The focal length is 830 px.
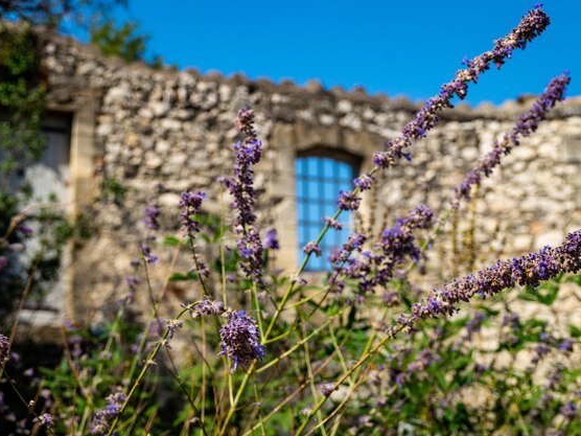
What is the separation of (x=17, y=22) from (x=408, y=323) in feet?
23.4

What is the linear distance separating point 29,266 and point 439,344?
15.4 feet

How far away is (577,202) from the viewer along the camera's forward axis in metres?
9.39

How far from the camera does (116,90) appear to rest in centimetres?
798

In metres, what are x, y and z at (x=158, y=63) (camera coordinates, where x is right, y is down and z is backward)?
(-2.69, -3.15, -16.84)

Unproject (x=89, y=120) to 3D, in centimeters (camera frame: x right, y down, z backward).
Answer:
(-189, -91, -776)

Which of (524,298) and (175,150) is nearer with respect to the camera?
(524,298)

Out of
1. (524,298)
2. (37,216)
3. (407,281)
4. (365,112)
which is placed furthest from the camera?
(365,112)

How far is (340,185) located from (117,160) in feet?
8.49

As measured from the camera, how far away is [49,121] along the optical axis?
780 centimetres

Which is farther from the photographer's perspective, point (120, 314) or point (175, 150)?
point (175, 150)

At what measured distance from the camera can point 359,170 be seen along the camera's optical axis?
9128 mm

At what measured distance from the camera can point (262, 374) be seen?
4721 millimetres

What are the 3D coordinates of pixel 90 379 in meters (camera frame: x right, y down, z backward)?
(-0.83, 0.67, -3.44)

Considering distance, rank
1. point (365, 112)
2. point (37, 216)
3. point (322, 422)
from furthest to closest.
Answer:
point (365, 112) > point (37, 216) > point (322, 422)

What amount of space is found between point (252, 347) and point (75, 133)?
652 cm

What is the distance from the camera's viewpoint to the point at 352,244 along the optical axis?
220 cm

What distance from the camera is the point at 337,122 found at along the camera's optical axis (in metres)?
8.98

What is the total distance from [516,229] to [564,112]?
153cm

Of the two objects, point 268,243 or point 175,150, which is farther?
point 175,150

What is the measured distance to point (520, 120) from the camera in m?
2.53

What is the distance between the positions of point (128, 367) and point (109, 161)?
4199mm

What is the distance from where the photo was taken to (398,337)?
2.23 m
